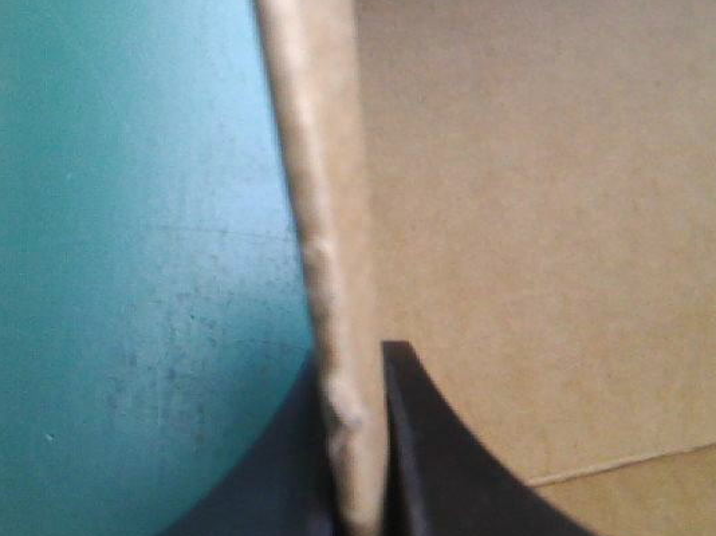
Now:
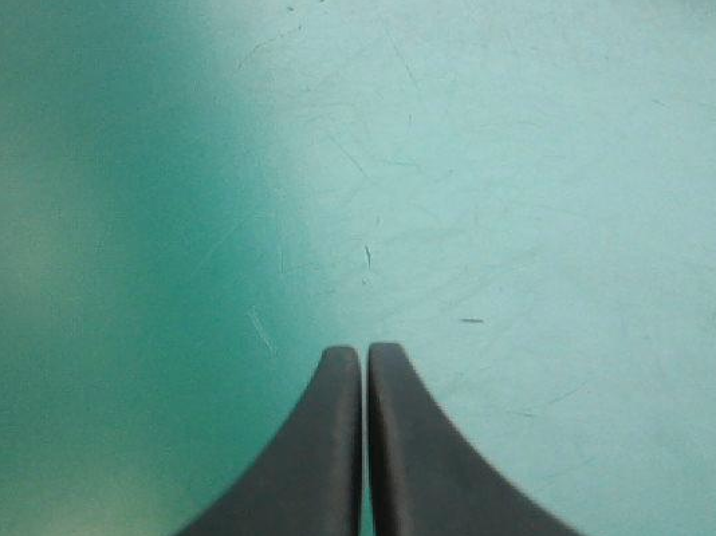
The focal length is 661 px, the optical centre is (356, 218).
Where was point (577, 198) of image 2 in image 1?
out of view
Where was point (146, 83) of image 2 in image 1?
out of view
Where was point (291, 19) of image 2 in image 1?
out of view
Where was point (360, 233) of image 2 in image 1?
out of view
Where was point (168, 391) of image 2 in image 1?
out of view
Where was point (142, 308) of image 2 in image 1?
out of view
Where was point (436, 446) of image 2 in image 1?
on the gripper
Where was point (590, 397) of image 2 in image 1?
out of view
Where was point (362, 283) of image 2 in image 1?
out of view
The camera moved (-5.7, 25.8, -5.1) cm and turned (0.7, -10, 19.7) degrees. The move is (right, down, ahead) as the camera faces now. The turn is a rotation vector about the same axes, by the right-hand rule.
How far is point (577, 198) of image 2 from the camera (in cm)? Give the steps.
In image 1: out of view, so can't triangulate
Depth by eye ≈ 28.4 cm
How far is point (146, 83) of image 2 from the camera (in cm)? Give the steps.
In image 1: out of view, so can't triangulate
Depth by eye ≈ 31.1 cm
